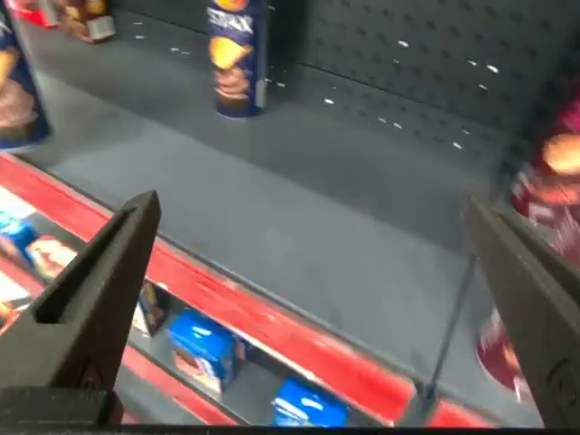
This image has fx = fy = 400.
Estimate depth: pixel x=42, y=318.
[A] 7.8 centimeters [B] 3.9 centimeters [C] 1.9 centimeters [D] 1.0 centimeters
A
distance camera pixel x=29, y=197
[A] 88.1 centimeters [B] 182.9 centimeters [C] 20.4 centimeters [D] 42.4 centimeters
D
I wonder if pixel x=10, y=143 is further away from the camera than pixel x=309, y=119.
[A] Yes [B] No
B
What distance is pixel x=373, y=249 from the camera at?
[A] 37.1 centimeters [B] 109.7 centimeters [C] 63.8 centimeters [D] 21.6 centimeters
A
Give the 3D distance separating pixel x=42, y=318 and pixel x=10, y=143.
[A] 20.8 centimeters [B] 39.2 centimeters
B
